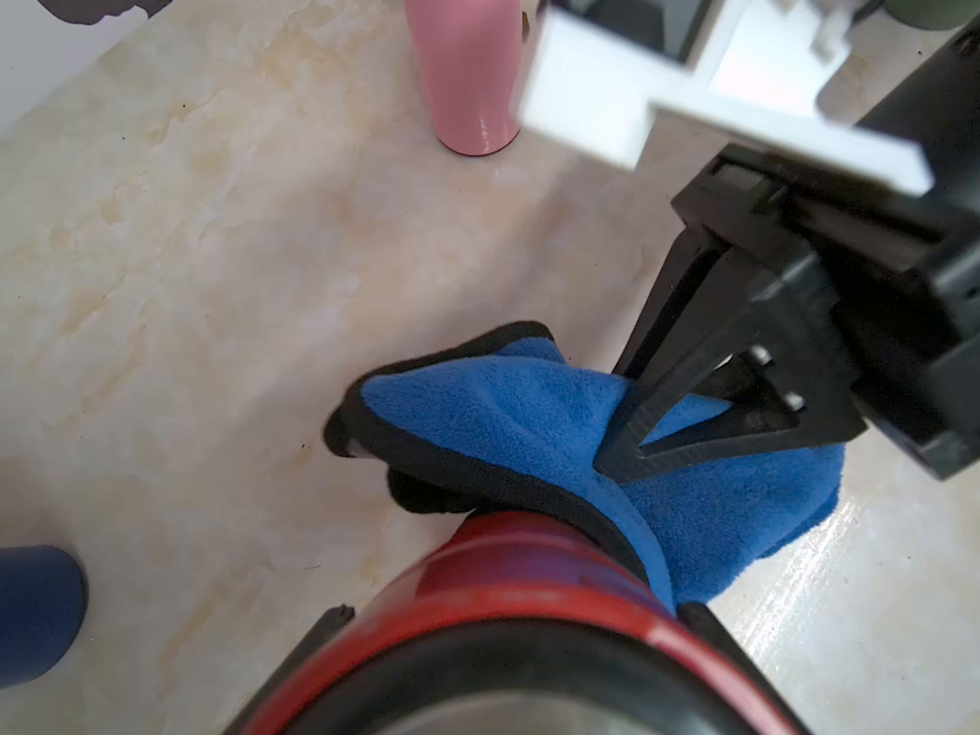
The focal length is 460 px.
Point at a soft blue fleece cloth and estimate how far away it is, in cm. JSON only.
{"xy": [509, 409], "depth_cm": 13.5}
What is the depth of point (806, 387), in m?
0.126
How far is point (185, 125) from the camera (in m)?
0.332
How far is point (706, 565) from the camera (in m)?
0.146
